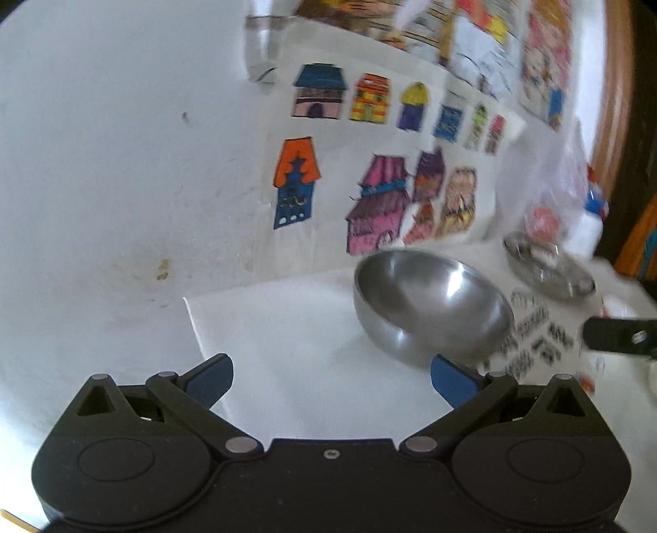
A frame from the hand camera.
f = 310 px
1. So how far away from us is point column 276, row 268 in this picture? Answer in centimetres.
approximately 28.5 centimetres
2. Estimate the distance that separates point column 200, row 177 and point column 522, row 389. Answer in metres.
approximately 0.232 metres
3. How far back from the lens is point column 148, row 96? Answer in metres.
approximately 0.151 metres
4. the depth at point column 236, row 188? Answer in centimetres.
approximately 22.6 centimetres
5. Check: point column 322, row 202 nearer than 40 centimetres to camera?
yes
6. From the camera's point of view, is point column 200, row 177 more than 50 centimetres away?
no
